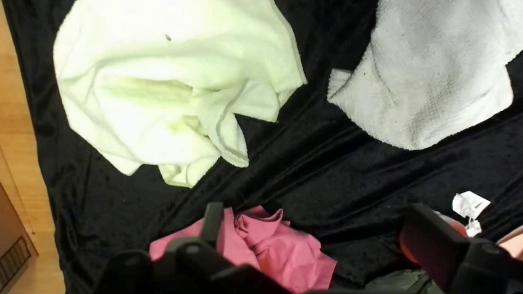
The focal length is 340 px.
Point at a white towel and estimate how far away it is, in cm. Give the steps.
Location: (169, 63)
Edges: (60, 93), (291, 93)
Size in pixels = 291 - 60 = 231 px
Actual size ~ 26.6 cm
Distance = focal length * actual size / size in pixels = 340 * 26.6 / 231 = 39.2 cm
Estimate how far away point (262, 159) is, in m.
0.451
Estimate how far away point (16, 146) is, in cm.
44.0
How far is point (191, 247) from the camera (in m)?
0.114
